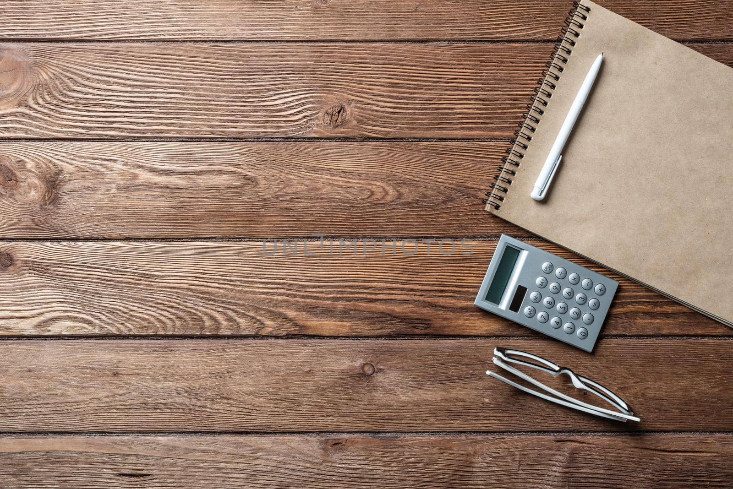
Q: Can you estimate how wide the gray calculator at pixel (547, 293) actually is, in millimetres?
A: approximately 66 millimetres
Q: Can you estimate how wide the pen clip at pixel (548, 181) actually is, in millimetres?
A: approximately 5 millimetres
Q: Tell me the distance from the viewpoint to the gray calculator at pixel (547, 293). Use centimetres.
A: approximately 59.9 centimetres
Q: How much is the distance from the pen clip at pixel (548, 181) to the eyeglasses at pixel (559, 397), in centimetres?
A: approximately 18.7 centimetres
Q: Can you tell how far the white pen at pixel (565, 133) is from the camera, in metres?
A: approximately 0.596 metres
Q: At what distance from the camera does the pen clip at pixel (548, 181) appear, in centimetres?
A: approximately 59.6 centimetres
